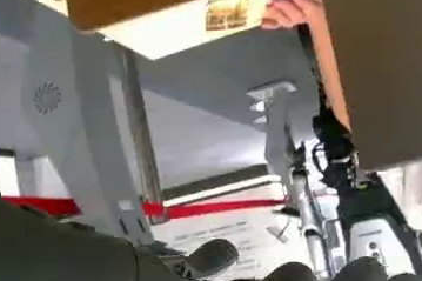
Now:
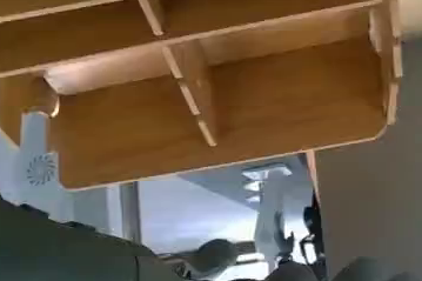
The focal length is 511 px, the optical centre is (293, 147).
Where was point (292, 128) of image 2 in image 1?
out of view
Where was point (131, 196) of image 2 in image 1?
[139, 125]
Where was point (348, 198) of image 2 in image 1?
[362, 40]
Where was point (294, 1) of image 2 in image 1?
out of view
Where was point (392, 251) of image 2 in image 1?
[411, 84]
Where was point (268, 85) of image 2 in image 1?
out of view
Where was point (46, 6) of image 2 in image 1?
out of view
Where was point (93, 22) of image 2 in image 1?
out of view
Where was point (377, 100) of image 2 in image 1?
out of view
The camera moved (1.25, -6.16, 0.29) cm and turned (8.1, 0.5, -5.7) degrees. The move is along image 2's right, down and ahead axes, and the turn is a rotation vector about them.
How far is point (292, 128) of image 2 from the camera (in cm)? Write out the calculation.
Match in image 1: out of view, so can't triangulate
Estimated depth ≈ 28.8 cm
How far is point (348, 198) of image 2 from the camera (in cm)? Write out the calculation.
Match in image 1: (362, 40)
Lens distortion: small
Without the rotation = (362, 40) rotated by (-8.1, -0.5, 5.7) degrees = (363, 121)
Shift in y = 121 - 198 = -77 px
Pixels from centre = 121 - 147 = -26 px
Depth = (focal length × move down - pixels from centre × move ahead) / shift = (511 × (-6.16) - (-26) × 0.29) / (-77) = (-3147.76 - (-7.54)) / (-77) = -3140.22 / (-77) = 40.8 cm
